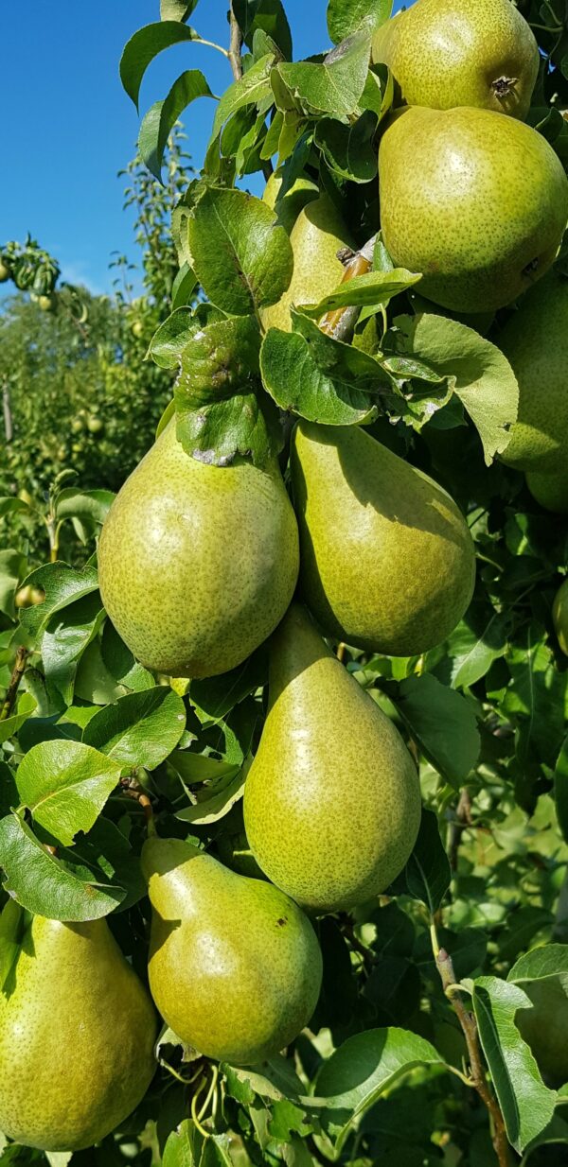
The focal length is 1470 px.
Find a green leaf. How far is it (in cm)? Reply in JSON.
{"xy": [512, 1061], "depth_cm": 58.7}
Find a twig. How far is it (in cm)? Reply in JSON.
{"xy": [348, 314], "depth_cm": 56.3}
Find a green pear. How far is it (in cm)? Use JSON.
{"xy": [327, 779], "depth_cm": 54.5}
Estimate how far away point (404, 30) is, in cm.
60.2
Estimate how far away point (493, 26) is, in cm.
58.6
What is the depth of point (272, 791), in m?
0.56
